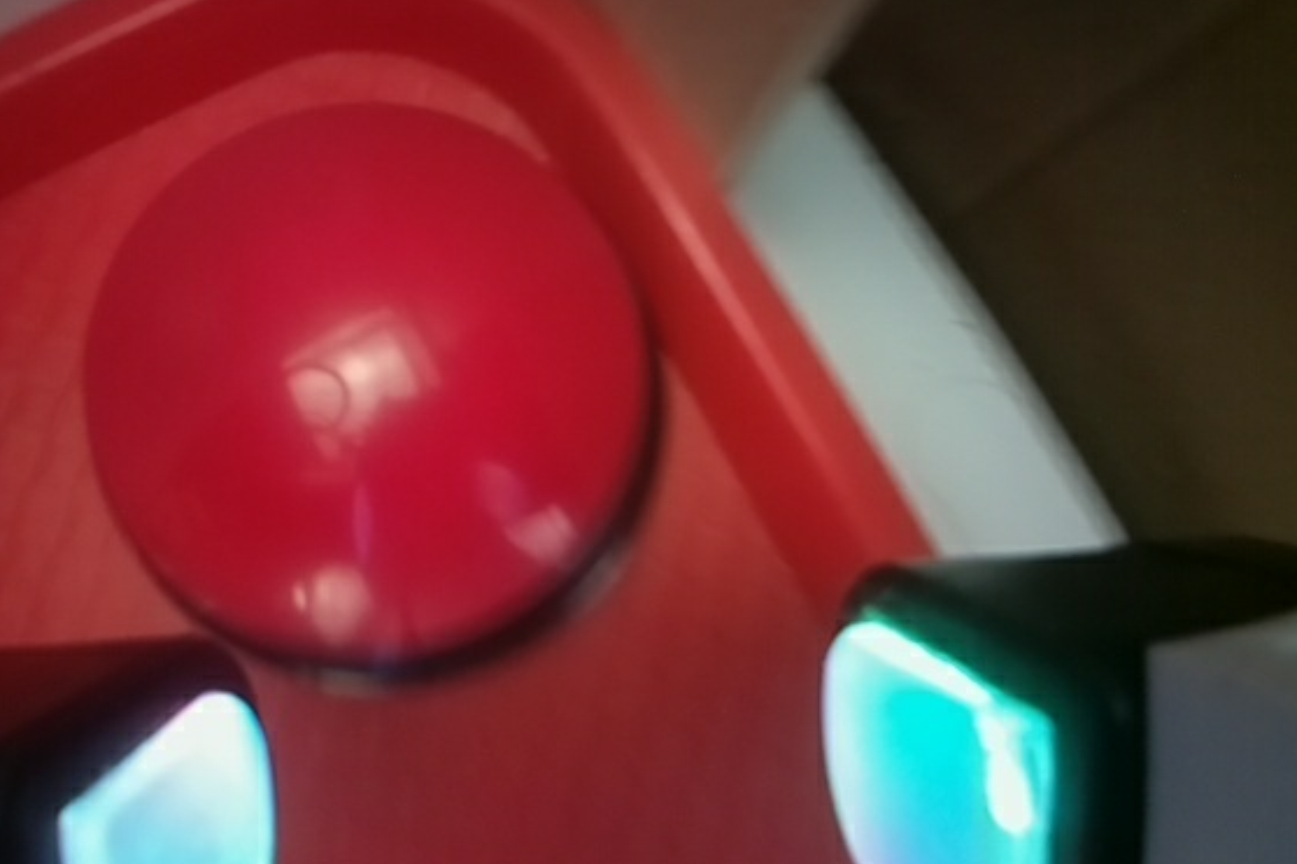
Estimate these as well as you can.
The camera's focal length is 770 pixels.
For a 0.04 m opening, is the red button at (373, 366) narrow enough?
no
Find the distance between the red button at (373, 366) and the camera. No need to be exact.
9 cm
